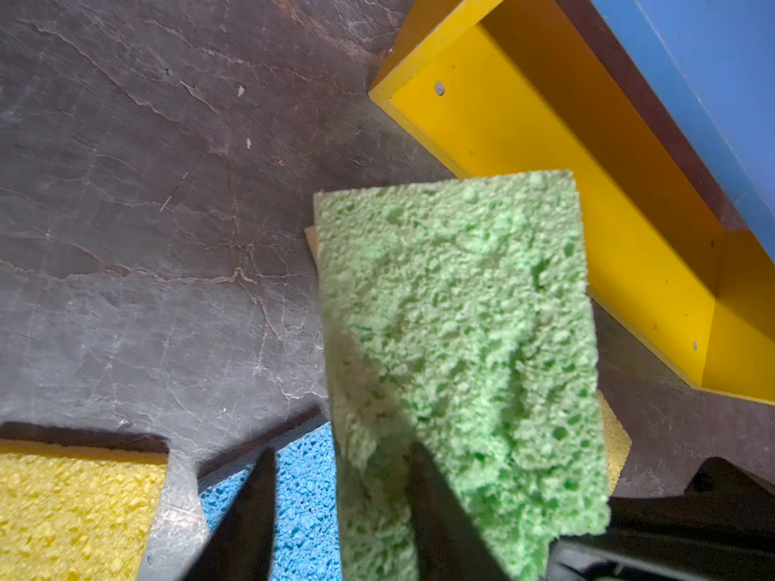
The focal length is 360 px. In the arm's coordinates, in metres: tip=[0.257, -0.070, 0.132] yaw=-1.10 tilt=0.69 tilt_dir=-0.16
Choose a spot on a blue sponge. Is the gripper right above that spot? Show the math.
Blue sponge: pixel (301, 496)
Spot straight below the gripper: (340, 468)
Gap right in the picture ≈ 0.030 m (measured parallel to the ground, though from here the point appears left of the landing spot)
Gap up in the picture ≈ -0.063 m
Picture right, in the arm's axes = (cos(yaw), sin(yaw)) = (cos(-1.10), sin(-1.10)) = (0.454, -0.891)
Picture up, in the arm's axes = (-sin(yaw), cos(yaw)) = (0.891, 0.454)
Move = gap right * picture right + gap up * picture up = 0.030 * (0.454, -0.891) + (-0.063) * (0.891, 0.454) = (-0.043, -0.055) m
Goal = tip + move = (0.257, -0.070) + (-0.043, -0.055) = (0.214, -0.125) m
Distance to move = sqrt((-0.043)^2 + (-0.055)^2) = 0.070 m
Lined up (within 0.02 m)? 0.070 >= 0.02, so no
